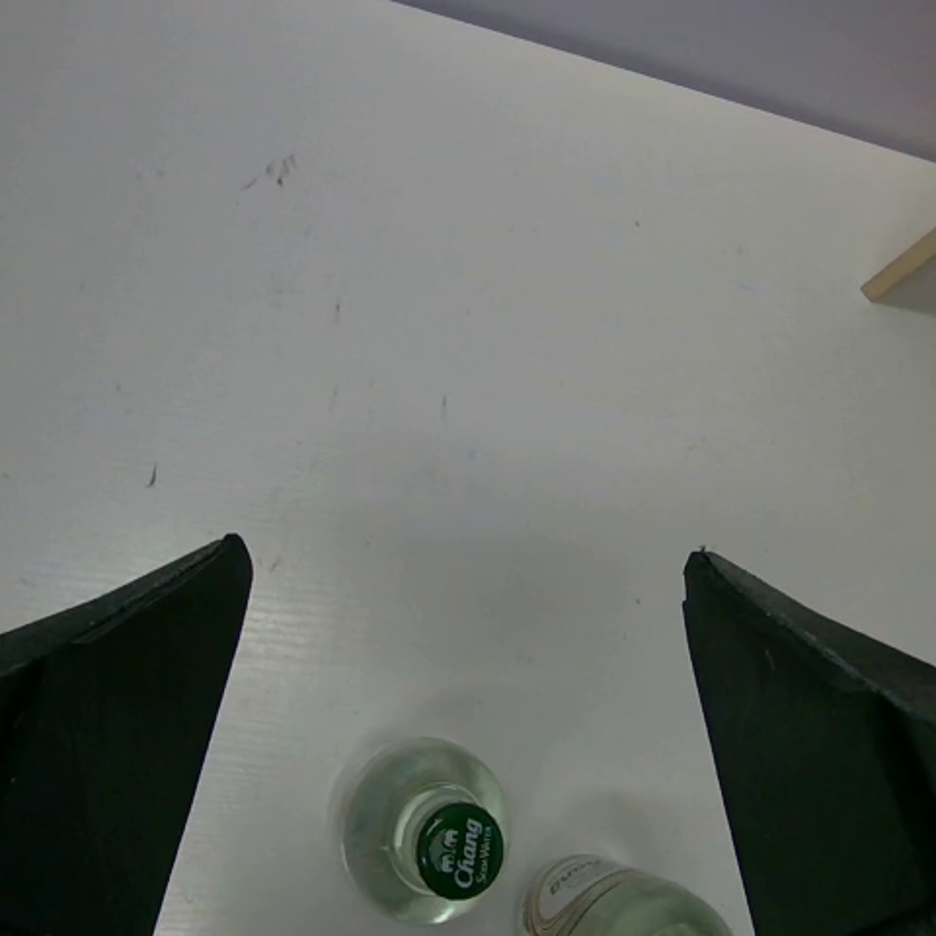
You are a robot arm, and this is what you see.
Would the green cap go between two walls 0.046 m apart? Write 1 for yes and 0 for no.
1
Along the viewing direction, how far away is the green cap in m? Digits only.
0.225
